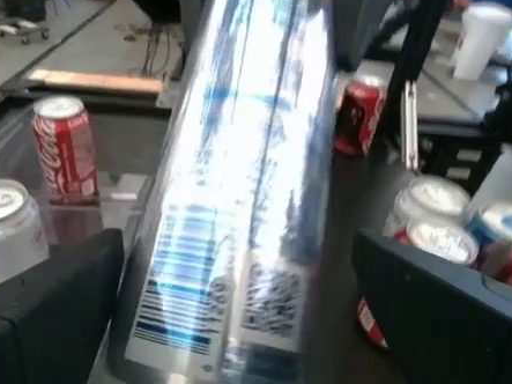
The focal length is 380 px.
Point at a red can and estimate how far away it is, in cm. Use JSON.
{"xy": [364, 95], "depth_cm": 60.7}
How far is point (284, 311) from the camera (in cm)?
8.9
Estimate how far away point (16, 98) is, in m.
0.732
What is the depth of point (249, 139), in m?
0.099
